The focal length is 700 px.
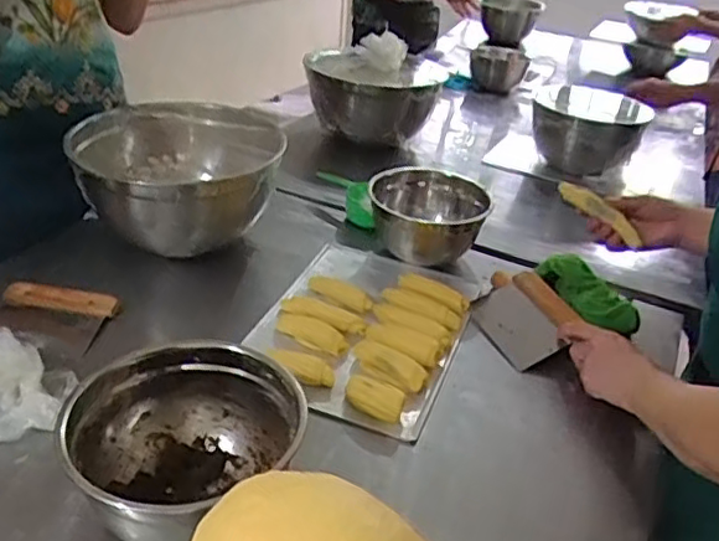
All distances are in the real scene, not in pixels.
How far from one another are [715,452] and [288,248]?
71.3cm

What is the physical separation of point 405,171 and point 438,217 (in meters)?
0.09

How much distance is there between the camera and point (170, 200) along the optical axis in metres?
0.91

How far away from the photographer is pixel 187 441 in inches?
28.96

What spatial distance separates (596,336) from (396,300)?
0.27 metres

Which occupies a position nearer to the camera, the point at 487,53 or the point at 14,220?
the point at 14,220

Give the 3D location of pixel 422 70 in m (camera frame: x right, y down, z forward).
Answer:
(0.139, -0.445, 1.553)

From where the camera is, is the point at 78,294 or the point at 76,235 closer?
the point at 78,294

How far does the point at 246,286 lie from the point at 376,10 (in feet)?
5.17

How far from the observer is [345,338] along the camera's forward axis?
91.2 centimetres

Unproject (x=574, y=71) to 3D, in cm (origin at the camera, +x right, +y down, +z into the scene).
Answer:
(69.2, -64.0, 224.8)

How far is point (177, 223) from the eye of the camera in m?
0.95

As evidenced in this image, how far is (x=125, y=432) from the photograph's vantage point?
695 millimetres

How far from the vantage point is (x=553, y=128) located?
4.515 feet

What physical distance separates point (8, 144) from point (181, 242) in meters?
0.33

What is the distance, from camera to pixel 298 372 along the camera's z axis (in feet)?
2.69

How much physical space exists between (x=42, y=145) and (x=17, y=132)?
0.144 ft

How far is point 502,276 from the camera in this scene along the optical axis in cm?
103.5

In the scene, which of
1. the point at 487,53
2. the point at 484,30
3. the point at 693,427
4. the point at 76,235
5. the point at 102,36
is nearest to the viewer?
the point at 693,427

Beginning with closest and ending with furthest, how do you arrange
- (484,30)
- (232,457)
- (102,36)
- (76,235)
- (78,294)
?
(232,457)
(78,294)
(76,235)
(102,36)
(484,30)

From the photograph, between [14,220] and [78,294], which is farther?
[14,220]

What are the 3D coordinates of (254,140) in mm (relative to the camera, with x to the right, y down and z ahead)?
(-158, -195, 1053)

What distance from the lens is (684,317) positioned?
3.342 ft
